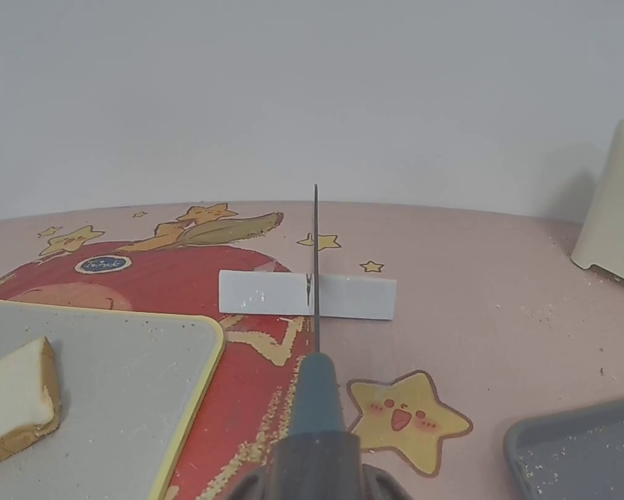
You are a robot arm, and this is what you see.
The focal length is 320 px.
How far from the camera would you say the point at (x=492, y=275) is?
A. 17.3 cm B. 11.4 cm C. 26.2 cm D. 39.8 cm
C
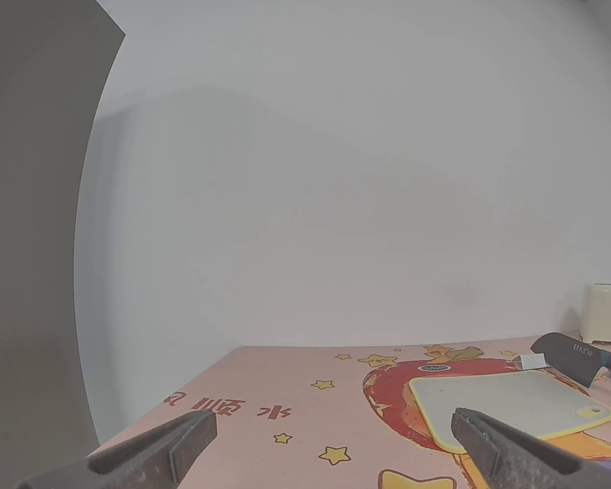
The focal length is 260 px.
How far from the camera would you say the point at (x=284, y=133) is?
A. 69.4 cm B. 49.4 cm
A
